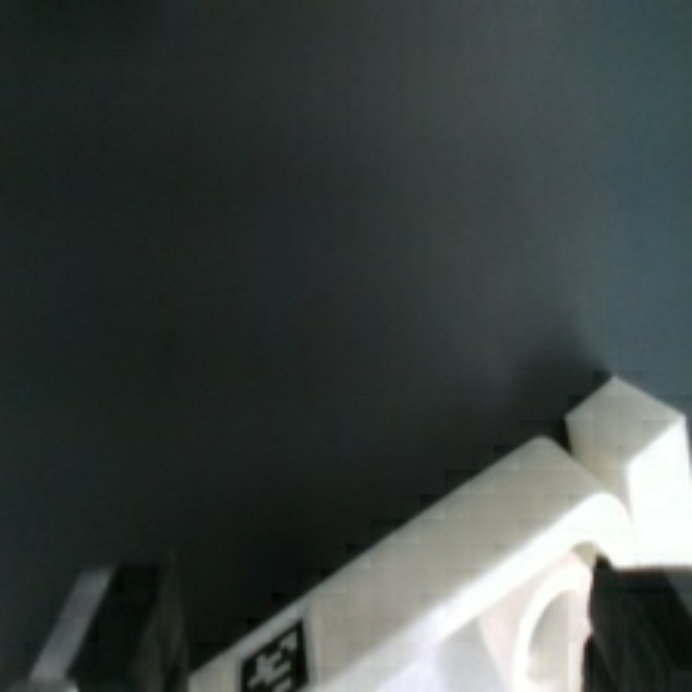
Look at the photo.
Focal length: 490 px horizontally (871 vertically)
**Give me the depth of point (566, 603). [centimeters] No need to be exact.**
Around 16 cm.

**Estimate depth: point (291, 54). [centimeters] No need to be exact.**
Around 14 cm.

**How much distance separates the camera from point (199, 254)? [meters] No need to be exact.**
Around 0.14 m.

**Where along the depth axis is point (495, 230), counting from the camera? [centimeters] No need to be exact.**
Around 16 cm.

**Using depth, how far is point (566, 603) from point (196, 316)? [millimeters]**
Around 129 mm.

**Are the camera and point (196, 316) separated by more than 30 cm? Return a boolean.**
False

